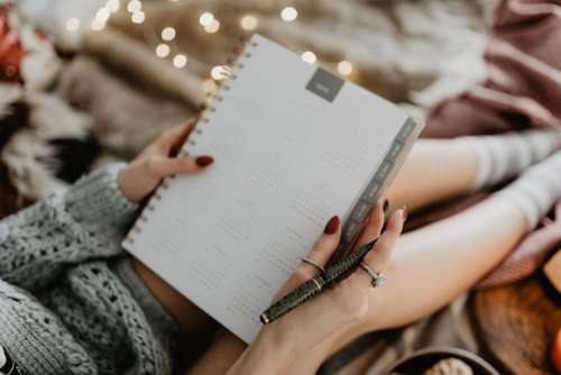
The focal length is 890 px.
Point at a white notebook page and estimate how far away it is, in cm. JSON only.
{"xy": [263, 184], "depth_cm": 74.7}
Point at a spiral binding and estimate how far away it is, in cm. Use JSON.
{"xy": [203, 119], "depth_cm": 77.2}
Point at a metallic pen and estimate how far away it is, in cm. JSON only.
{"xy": [316, 284], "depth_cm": 66.3}
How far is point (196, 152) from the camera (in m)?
0.768
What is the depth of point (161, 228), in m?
0.771
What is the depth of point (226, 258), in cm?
74.9
